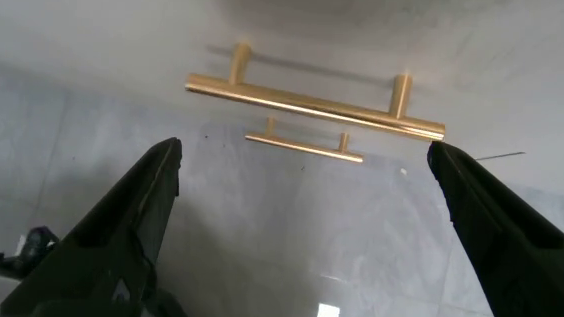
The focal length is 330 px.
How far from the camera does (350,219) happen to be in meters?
0.566

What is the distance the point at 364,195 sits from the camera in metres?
0.561

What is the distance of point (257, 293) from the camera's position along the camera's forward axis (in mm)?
591

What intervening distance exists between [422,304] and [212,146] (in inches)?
17.97

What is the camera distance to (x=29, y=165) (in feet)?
1.973

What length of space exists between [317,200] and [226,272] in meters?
0.212

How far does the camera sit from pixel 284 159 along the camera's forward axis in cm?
56.7

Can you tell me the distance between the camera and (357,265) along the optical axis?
1.868ft

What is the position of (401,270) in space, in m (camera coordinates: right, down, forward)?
(0.206, 0.193, 0.564)

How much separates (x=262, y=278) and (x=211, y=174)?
0.207 m

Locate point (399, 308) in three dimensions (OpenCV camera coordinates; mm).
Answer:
(204, 261, 567)

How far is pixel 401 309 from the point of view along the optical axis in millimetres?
567

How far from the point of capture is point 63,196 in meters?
0.597

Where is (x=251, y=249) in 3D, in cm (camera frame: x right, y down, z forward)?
(-5.4, 16.1, 58.2)

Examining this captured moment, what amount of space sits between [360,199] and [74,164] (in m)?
0.516

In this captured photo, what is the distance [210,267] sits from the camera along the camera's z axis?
23.52 inches

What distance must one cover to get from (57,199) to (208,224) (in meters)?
0.283

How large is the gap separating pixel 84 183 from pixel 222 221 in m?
0.261
